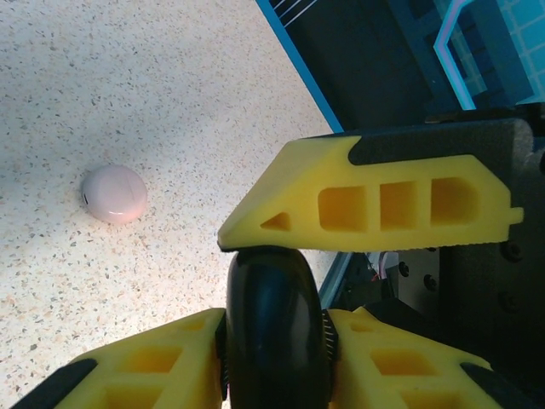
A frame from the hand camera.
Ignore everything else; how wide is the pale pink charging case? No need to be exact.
Looks like 5 centimeters.
